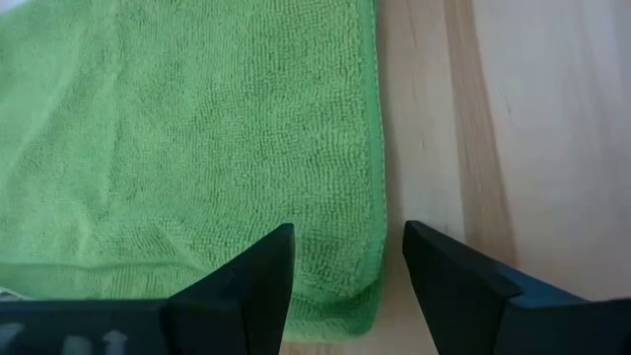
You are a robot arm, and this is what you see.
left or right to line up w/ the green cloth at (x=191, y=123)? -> Left
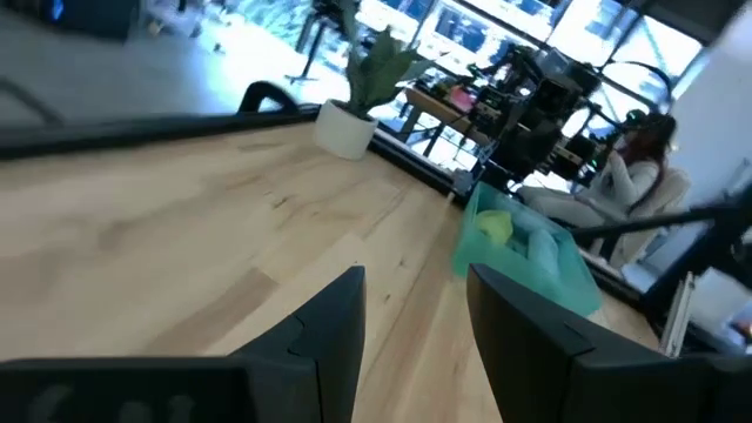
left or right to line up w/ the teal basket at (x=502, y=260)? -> Right
